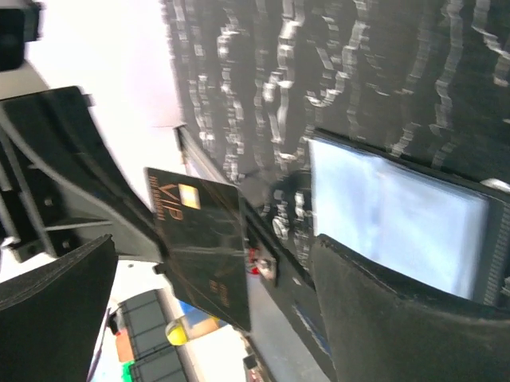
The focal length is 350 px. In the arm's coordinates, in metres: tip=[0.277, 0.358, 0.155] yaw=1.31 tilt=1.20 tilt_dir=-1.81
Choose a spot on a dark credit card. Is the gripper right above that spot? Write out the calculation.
Dark credit card: at (196, 203)
Spot straight below the gripper: (233, 223)
Gap right in the image ≈ -0.016 m
Gap up in the image ≈ 0.001 m
Image right, in the arm's axes = (cos(yaw), sin(yaw)) = (cos(1.31), sin(1.31)) = (0.258, 0.966)
Image up, in the arm's axes = (-sin(yaw), cos(yaw)) = (-0.966, 0.258)
Move = gap right * image right + gap up * image up = -0.016 * (0.258, 0.966) + 0.001 * (-0.966, 0.258) = (-0.005, -0.015) m
Target = tip + move = (0.277, 0.358) + (-0.005, -0.015) = (0.272, 0.343) m
Distance to move = sqrt((-0.005)^2 + (-0.015)^2) = 0.016 m
Lined up (within 0.02 m)? 0.016 < 0.02, so yes
